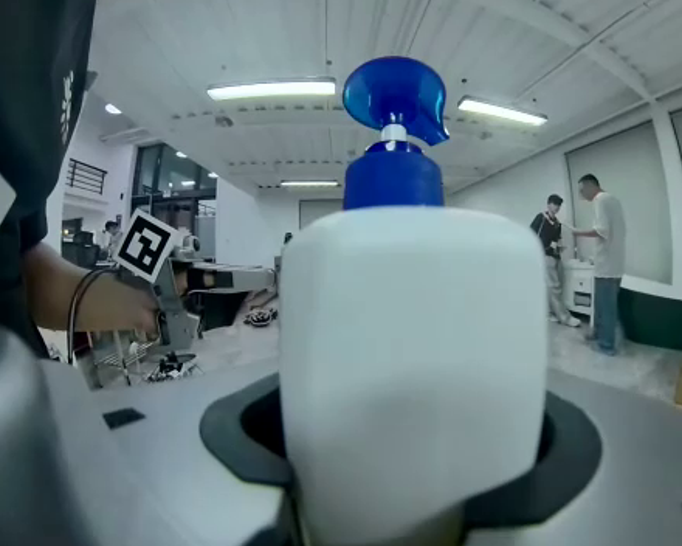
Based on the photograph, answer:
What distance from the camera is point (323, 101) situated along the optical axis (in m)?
2.332

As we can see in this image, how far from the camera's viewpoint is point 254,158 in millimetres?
4147

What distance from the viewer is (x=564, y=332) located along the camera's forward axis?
1.923 meters

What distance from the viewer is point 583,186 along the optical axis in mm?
1411

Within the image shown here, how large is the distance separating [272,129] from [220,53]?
1.541 m

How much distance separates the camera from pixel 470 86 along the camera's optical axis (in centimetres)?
173.5

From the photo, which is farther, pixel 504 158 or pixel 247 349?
pixel 504 158

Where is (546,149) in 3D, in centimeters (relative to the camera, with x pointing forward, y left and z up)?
(256.5, -331.9, 199.3)

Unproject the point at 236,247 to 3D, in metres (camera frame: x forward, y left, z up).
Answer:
(6.641, 3.002, 0.672)

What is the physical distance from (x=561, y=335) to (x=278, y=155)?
5.120m

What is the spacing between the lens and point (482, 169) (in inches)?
165.19

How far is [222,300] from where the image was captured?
1.015ft

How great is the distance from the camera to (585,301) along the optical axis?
6.238 feet

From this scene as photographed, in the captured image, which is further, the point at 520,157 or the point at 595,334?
the point at 520,157

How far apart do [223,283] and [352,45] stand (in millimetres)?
2232

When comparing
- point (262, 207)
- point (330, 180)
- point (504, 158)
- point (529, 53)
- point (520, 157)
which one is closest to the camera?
point (529, 53)

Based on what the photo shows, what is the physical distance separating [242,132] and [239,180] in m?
2.305

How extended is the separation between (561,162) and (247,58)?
437.3 centimetres

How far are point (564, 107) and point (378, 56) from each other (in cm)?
245.1

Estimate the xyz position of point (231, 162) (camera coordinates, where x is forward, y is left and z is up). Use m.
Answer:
(4.226, 2.217, 2.076)

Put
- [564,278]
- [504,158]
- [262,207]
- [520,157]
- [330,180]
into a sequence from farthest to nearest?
[262,207]
[330,180]
[504,158]
[520,157]
[564,278]

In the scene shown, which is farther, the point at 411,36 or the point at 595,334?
the point at 595,334

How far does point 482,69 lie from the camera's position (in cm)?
144.7
